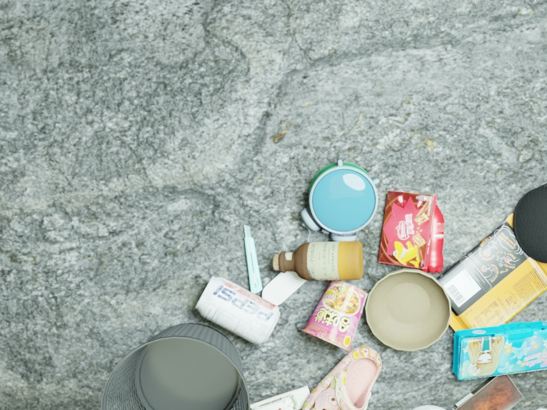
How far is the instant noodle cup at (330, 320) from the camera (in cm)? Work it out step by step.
Opposite edges: (351, 284), (326, 341)
Physical span ≈ 11.2 cm
Span in the image = √((351 − 326)² + (341 − 284)²) = 62 px
Focal length ≈ 660 px
Depth = focal length × physical span / span in the image = 660 × 11.2 / 62 = 119.2 cm
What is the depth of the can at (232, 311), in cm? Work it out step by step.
Opposite edges: (202, 291), (273, 329)
Physical span ≈ 14.2 cm
Span in the image = √((273 − 202)² + (329 − 291)²) = 81 px
Depth = focal length × physical span / span in the image = 660 × 14.2 / 81 = 115.7 cm
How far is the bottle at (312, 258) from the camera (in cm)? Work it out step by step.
Opposite edges: (272, 260), (363, 260)
Physical span ≈ 16.1 cm
Span in the image = 363 − 272 = 91 px
Depth = focal length × physical span / span in the image = 660 × 16.1 / 91 = 116.8 cm
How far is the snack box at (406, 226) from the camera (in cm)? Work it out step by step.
Opposite edges: (410, 192), (410, 268)
Physical span ≈ 13.6 cm
Span in the image = 268 − 192 = 76 px
Depth = focal length × physical span / span in the image = 660 × 13.6 / 76 = 118.1 cm
